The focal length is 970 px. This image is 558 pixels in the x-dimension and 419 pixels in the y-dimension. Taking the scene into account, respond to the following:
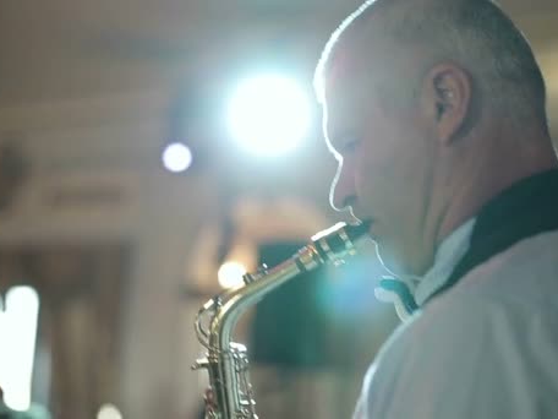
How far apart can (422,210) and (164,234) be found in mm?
5226

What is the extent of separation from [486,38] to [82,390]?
555 cm

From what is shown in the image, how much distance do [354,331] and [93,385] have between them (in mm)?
1853

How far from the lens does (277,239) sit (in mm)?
5911

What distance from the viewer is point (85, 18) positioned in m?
4.99

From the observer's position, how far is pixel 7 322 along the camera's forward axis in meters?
6.91

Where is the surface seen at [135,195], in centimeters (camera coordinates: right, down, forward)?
(-93, -9, 632)

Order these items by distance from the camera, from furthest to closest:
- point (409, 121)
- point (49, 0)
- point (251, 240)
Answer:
point (251, 240)
point (49, 0)
point (409, 121)

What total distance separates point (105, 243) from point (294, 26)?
2.23 meters

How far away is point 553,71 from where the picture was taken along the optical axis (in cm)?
498

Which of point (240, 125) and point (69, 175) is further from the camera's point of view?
point (69, 175)

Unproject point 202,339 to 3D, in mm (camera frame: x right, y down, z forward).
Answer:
(-145, 248, 1857)

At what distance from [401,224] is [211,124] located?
16.0 feet

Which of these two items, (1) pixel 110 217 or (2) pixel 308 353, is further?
(1) pixel 110 217

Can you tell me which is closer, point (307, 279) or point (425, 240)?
point (425, 240)

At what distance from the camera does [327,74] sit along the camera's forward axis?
117cm

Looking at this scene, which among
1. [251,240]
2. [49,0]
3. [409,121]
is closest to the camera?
[409,121]

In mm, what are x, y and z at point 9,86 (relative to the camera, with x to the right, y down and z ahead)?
(-1717, -783, 6265)

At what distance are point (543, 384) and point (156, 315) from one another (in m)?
5.44

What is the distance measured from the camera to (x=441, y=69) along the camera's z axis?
1030mm

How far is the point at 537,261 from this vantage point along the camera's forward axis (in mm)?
895

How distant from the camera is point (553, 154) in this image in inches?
41.0

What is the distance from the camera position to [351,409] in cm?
553
